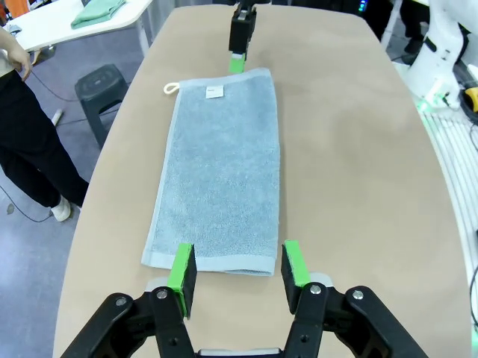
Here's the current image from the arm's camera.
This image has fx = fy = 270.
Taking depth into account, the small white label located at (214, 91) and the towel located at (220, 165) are 16.6 cm apart.
